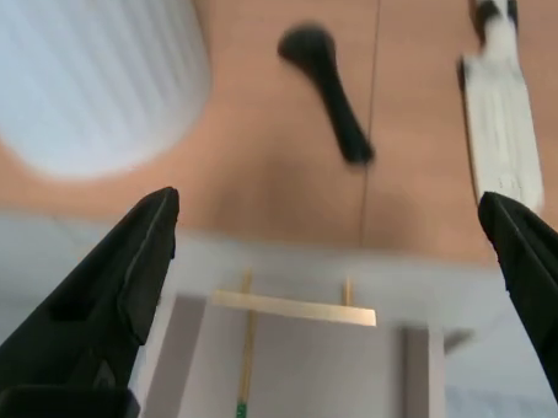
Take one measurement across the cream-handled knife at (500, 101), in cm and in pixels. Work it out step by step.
True size ≈ 4.5 cm
Edge pixels: (466, 106), (527, 98)
Size in the image = √((527 − 466)² + (106 − 98)²) = 62 px
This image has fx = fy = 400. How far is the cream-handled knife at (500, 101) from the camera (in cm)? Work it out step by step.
Distance = focal length × true size / size in the image = 400 × 4.5 / 62 = 29.0 cm
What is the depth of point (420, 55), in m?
0.35
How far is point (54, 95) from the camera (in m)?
0.24
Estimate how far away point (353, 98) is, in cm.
32.9
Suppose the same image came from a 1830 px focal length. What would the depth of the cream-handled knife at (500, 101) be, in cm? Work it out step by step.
Distance = focal length × true size / size in the image = 1830 × 4.5 / 62 = 132.8 cm
